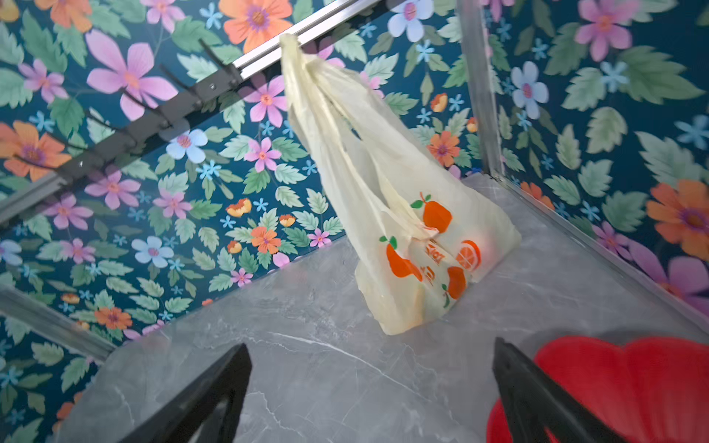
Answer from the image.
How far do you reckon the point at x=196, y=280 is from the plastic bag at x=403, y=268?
65.3 centimeters
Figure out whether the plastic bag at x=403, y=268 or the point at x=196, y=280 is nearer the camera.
the plastic bag at x=403, y=268
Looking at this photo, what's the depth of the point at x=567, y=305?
31.3 centimeters
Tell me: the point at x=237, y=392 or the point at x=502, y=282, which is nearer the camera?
the point at x=237, y=392
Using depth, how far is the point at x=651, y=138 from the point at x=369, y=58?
42.8 centimeters
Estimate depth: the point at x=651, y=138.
26.9 centimeters
